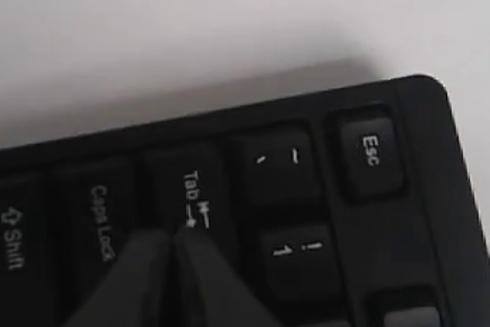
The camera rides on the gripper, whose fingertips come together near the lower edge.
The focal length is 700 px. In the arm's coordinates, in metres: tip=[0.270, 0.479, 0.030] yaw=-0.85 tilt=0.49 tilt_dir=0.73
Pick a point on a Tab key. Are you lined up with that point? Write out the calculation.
Tab key: at (193, 191)
Spot straight below the gripper: (166, 287)
Offset right in the picture ≈ 0.005 m
Offset up in the picture ≈ 0.022 m
Picture right, in the arm's axes = (cos(yaw), sin(yaw)) = (cos(-0.85), sin(-0.85)) = (0.660, -0.751)
Picture up, in the arm's axes = (-sin(yaw), cos(yaw)) = (0.751, 0.660)
Move = offset right × picture right + offset up × picture up = 0.005 × (0.660, -0.751) + 0.022 × (0.751, 0.660) = (0.020, 0.011) m
Target = tip + move = (0.270, 0.479) + (0.020, 0.011) = (0.290, 0.490) m
Length of the move = √(0.020² + 0.011²) = 0.023 m
Lined up (within 0.02 m)? 0.023 ≥ 0.02, so no
